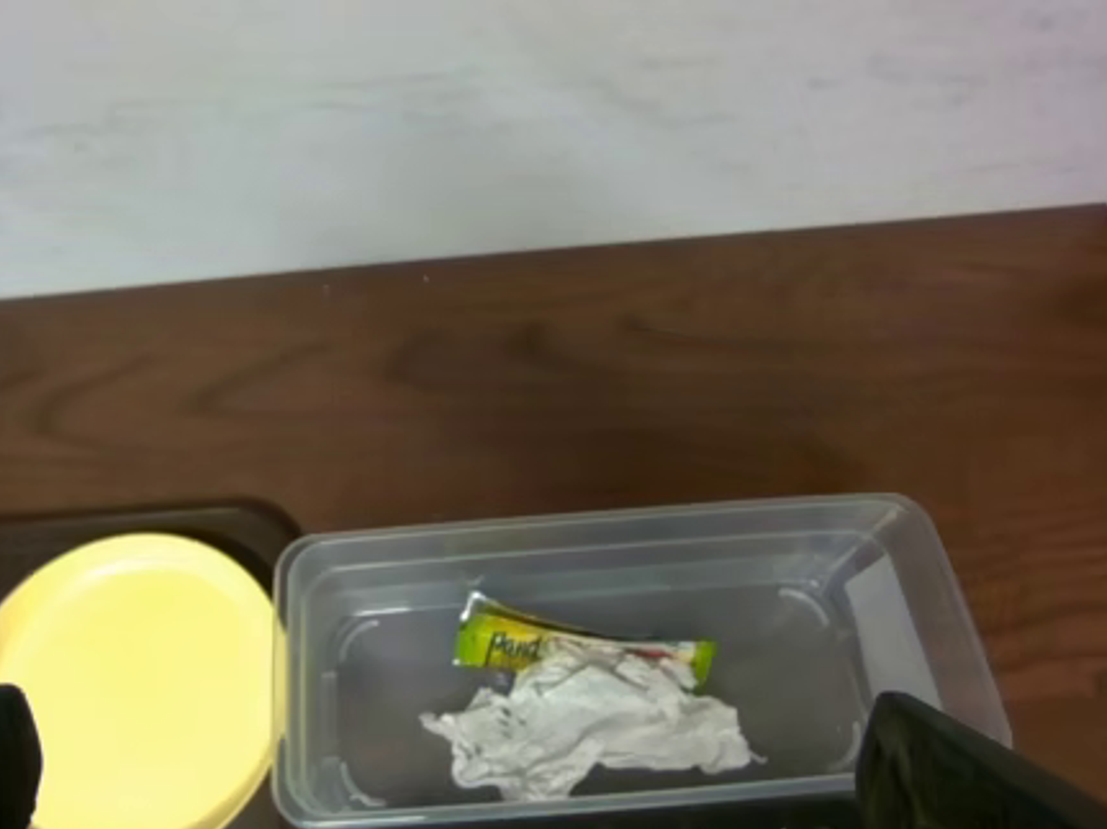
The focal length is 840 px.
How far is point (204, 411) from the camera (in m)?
0.562
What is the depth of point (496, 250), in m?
0.620
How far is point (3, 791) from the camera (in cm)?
8.8
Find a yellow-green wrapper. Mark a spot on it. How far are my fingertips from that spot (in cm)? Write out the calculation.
Where the fingertips would meet: pixel (434, 764), depth ~ 9.5 cm
Yellow-green wrapper: pixel (504, 637), depth ~ 46.8 cm
Forward = object depth - fingertip depth = 46.8 - 9.5 = 37.3 cm
Right of the fingertips ~ 3.8 cm
Down from the fingertips ~ 6.6 cm
Total distance = sqrt(forward**2 + right**2 + down**2) = sqrt(37.3**2 + 3.8**2 + 6.6**2) = 38.1 cm
